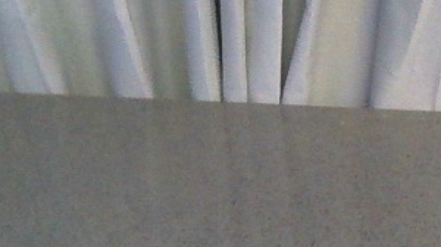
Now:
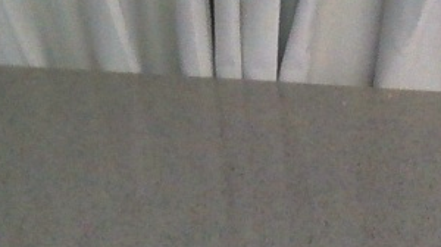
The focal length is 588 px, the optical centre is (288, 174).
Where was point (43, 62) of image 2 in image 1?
[64, 90]
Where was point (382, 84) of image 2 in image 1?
[377, 105]
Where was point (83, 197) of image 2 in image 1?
[105, 209]
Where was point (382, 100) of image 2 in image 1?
[377, 119]
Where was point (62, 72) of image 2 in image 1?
[81, 99]
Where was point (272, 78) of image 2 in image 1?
[276, 101]
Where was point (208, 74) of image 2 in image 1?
[216, 98]
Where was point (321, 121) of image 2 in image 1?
[321, 139]
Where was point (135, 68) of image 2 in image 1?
[150, 94]
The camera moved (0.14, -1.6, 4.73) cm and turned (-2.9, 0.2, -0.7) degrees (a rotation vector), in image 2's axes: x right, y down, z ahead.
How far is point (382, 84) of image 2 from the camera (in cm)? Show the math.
Same point in image 1: (377, 105)
Lens distortion: small
Corrected for the turn = (377, 105) rotated by (2.9, -0.2, 0.7) degrees = (377, 76)
Disparity in y = 76 - 84 = -8 px, too small to triangulate
Depth: about 62.0 cm
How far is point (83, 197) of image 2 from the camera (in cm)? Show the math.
Same point in image 1: (105, 209)
Lens distortion: small
Corrected for the turn = (105, 209) rotated by (2.9, -0.2, 0.7) degrees = (103, 177)
Disparity in x = 103 - 83 = 20 px
Pixels from centre = 103 - 288 = -185 px
Depth = (focal length * move right - pixels from centre * move ahead) / disparity = (588 * 0.14 - (-185) * 4.73) / 20 = (82.32 - (-875.05)) / 20 = 957.37 / 20 = 47.9 cm
